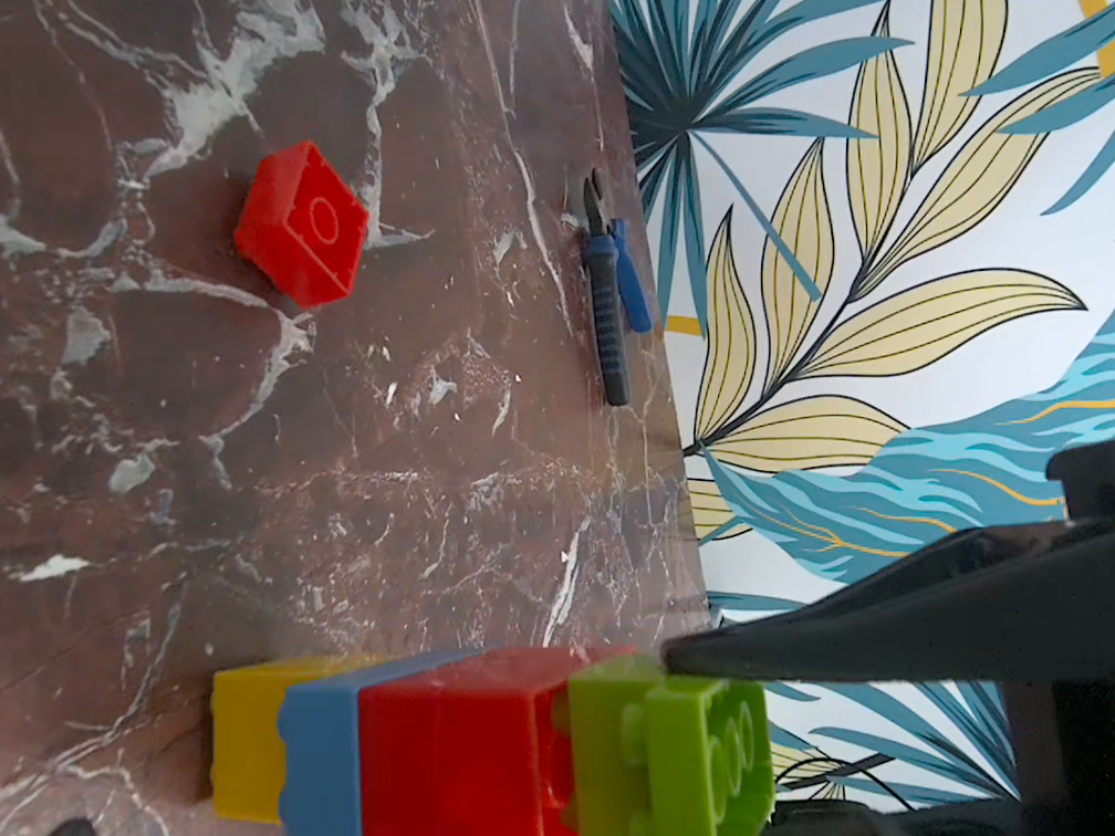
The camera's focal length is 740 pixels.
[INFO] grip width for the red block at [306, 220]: 37mm
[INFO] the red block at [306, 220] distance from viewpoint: 218mm
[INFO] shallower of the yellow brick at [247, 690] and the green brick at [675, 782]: The green brick
